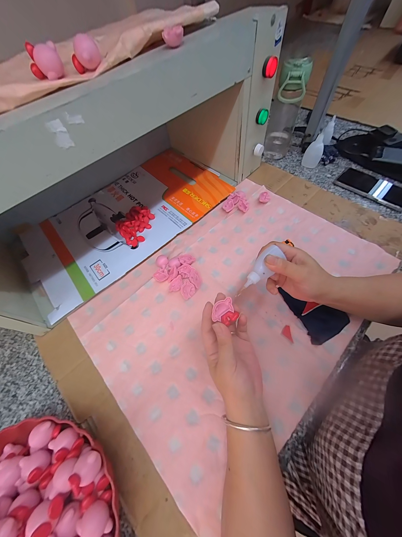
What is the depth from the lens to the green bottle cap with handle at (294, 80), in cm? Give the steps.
Opposite edges: (299, 58), (287, 103)
Actual span across the line of sight ≈ 10.7 cm
Span in the image = √((299 − 287)² + (103 − 58)²) = 47 px
Focal length ≈ 190 px
Depth = focal length × actual span / span in the image = 190 × 10.7 / 47 = 43.3 cm
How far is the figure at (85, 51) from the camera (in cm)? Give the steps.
Opposite edges: (82, 33), (82, 74)
Actual span across the line of sight ≈ 5.0 cm
Span in the image = 74 − 33 = 41 px
Depth = focal length × actual span / span in the image = 190 × 5.0 / 41 = 23.2 cm
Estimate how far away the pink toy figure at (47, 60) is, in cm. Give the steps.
Opposite edges: (25, 42), (63, 76)
Actual span across the line of sight ≈ 6.2 cm
Span in the image = √((63 − 25)² + (76 − 42)²) = 51 px
Depth = focal length × actual span / span in the image = 190 × 6.2 / 51 = 23.1 cm
